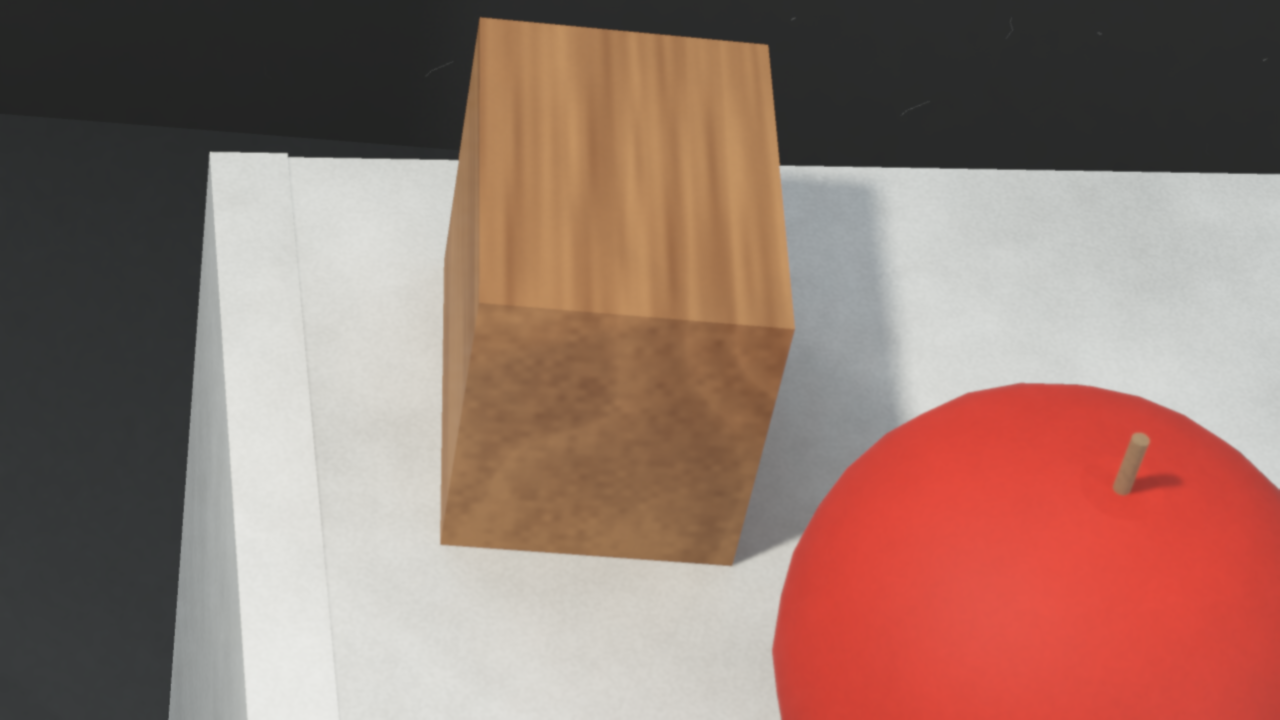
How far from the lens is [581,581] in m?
0.51

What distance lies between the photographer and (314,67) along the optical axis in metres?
0.89

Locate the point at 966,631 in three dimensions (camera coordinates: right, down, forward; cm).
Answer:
(4.5, 3.7, 42.9)

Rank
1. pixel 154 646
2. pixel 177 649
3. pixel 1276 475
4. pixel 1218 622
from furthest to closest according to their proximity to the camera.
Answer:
pixel 154 646
pixel 177 649
pixel 1276 475
pixel 1218 622

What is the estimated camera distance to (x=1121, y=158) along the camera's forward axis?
92.9 centimetres

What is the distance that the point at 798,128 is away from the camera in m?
0.91

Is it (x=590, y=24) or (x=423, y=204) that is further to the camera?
(x=590, y=24)

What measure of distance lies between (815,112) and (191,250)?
0.604 ft

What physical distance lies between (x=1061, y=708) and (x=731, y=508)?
9.8cm

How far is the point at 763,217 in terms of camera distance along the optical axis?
49.7 cm

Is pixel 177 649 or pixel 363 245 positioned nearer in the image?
pixel 363 245

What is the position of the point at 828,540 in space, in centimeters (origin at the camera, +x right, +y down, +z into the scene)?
(2.7, 2.6, 45.2)

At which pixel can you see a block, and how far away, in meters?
(612, 294), 0.480 meters

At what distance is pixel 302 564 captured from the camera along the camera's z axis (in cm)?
50.6

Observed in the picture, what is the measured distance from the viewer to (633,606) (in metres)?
0.51

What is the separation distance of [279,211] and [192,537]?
0.08m

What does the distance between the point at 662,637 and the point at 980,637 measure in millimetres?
90

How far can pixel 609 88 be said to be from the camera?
0.51 metres
